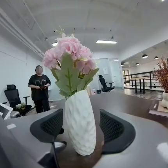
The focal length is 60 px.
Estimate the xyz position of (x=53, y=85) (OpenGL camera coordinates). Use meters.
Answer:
(-1.851, -0.090, -3.380)

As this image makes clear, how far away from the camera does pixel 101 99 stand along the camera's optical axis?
2.158 ft

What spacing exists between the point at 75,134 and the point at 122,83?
15.708 feet

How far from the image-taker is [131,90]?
3.119 m

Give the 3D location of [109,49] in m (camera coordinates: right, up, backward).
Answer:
(1.946, 2.563, -3.848)

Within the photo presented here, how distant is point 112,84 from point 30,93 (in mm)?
5020

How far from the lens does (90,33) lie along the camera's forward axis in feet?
8.323

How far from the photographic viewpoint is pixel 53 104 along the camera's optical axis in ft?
9.075

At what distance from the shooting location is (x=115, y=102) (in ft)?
1.667

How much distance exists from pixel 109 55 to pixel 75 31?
282.8cm

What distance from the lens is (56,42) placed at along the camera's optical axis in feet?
9.111

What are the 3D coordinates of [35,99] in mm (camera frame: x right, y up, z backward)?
(-1189, -397, -1186)

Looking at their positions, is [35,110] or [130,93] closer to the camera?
[35,110]

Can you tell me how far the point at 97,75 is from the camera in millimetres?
3743

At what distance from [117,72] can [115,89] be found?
121.8 cm

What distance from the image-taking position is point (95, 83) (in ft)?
12.261

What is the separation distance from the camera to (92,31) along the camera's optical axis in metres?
2.518

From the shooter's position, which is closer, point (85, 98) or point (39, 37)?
point (85, 98)

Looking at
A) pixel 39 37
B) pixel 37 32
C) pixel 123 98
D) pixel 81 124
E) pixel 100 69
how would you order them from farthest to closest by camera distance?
pixel 100 69, pixel 39 37, pixel 37 32, pixel 123 98, pixel 81 124

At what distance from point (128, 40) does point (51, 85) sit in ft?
18.656

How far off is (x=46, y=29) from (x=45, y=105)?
3286 mm

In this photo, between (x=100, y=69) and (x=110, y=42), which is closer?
(x=110, y=42)

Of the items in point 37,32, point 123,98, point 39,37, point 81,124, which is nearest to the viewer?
point 81,124
